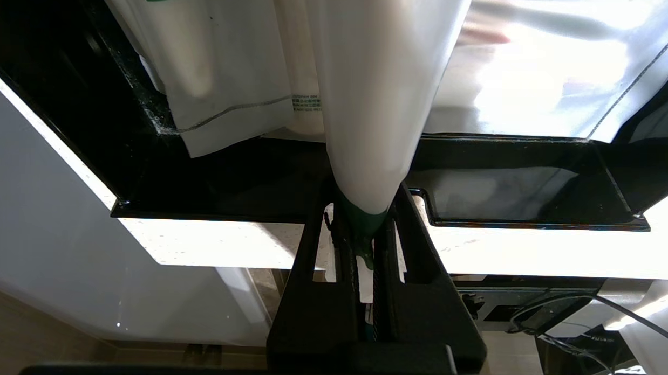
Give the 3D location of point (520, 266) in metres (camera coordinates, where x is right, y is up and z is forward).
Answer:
(0.148, -0.063, 0.278)

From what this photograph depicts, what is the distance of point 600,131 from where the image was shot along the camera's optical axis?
13.9 cm

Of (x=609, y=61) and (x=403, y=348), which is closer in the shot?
(x=403, y=348)

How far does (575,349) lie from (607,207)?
49.7 cm

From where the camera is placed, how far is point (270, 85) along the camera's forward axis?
0.397ft

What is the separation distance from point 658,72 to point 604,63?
0.017 meters

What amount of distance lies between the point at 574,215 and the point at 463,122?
0.186ft

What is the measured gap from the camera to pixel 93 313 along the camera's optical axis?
2.933ft

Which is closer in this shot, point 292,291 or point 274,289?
point 292,291

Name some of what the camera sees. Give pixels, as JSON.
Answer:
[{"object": "long pale packet", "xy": [372, 101]}]

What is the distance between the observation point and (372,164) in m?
0.088

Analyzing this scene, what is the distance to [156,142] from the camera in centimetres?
15.6

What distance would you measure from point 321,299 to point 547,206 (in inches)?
4.23

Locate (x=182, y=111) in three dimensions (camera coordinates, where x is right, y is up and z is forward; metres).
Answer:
(-0.049, 0.024, 0.112)

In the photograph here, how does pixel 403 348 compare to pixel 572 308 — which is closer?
pixel 403 348

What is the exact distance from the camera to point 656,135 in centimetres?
12.6

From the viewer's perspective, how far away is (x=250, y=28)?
10.5 cm

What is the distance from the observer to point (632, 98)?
0.125 m
